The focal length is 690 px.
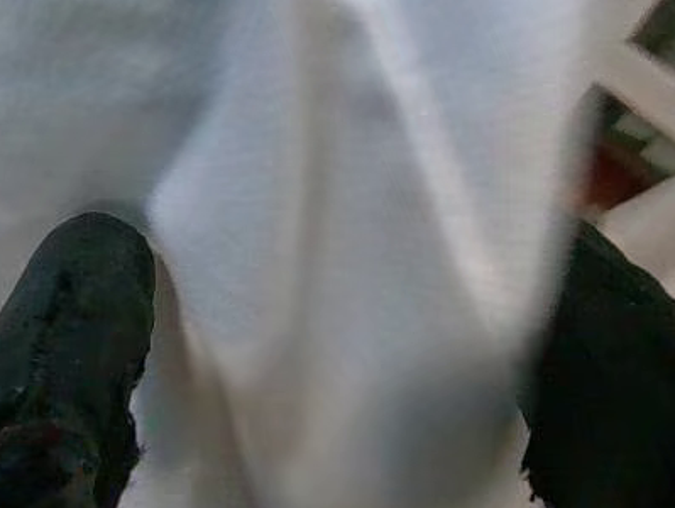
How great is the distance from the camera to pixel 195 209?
0.09 metres

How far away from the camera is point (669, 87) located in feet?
3.05

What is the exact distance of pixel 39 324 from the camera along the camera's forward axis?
0.07 metres

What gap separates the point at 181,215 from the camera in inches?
3.58

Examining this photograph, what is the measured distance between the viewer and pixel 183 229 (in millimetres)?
91

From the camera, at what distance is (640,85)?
94.3 cm
